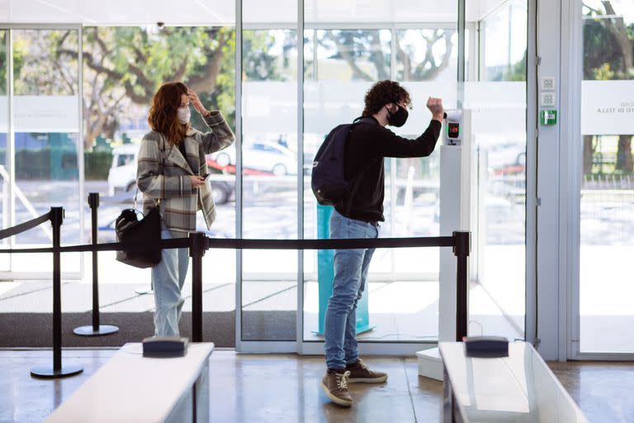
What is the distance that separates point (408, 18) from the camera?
5648mm

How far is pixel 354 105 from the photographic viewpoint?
568 centimetres

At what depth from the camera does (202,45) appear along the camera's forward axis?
20359mm

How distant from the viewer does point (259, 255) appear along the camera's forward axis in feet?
19.1

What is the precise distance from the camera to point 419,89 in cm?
569

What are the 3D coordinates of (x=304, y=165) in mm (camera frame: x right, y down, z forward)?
(-81, -289, 5746)

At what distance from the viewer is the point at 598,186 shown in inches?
221

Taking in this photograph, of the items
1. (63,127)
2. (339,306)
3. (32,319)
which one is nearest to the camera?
(339,306)

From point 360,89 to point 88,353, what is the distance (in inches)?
95.9

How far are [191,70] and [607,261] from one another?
1639cm

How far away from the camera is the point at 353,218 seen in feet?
15.3

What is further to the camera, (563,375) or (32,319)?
(32,319)

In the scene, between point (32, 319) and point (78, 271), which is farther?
point (78, 271)

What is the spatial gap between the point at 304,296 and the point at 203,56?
15470 millimetres

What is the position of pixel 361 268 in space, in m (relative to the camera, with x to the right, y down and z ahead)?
(0.24, 0.30, 4.85)

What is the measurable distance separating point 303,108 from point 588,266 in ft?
6.63

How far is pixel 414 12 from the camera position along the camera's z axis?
562cm

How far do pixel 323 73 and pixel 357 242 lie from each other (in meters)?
1.70

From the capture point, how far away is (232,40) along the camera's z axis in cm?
1975

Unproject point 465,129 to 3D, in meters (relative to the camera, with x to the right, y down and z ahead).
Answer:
(0.84, -0.47, 5.15)

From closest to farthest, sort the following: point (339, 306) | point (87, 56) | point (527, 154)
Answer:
point (339, 306) < point (527, 154) < point (87, 56)

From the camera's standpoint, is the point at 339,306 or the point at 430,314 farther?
the point at 430,314

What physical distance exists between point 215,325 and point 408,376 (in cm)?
195
